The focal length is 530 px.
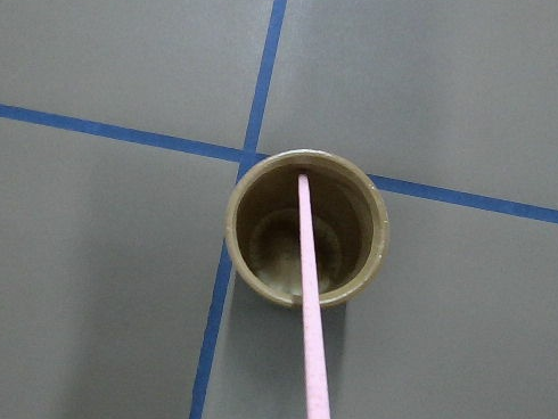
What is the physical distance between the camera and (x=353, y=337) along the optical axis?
0.39 meters

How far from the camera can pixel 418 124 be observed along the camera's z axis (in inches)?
16.09

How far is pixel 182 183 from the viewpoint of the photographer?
1.309 ft

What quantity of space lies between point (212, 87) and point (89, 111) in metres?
0.10

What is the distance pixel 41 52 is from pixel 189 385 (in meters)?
0.28

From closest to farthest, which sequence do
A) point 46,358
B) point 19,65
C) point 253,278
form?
1. point 253,278
2. point 46,358
3. point 19,65

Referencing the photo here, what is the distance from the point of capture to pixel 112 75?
16.03 inches

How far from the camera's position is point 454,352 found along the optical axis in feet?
1.28

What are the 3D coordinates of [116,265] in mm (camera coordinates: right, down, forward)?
(-120, 42, 390)

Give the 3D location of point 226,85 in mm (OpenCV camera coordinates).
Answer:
(-41, -96, 409)

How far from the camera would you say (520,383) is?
0.39m

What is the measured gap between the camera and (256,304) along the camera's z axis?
1.279 ft

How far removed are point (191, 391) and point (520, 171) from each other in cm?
29.7

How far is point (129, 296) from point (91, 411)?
84 millimetres

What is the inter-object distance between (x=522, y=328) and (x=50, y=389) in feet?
1.14

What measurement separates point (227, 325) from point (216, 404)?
56mm

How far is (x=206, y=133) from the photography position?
40.4cm

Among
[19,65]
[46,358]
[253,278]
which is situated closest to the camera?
[253,278]

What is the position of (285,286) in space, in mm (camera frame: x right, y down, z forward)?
(4, 54, 373)

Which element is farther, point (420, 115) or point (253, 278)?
point (420, 115)

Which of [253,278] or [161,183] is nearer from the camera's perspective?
[253,278]

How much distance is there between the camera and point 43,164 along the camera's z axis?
1.304ft
